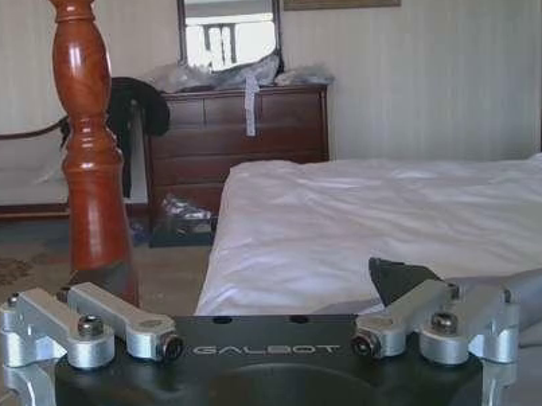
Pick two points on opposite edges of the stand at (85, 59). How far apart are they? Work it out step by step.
Real size ≈ 7.3 cm
Opposite edges: (53, 63), (107, 57)
Size in the image = √((107 − 53)² + (63 − 57)²) = 54 px
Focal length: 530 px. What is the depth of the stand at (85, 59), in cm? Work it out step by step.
Distance = focal length × real size / size in the image = 530 × 7.3 / 54 = 71.6 cm
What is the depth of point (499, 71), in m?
3.718
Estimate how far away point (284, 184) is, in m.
1.495
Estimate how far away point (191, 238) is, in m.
3.149
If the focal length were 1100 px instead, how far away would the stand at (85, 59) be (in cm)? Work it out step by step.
Distance = focal length × real size / size in the image = 1100 × 7.3 / 54 = 148.7 cm
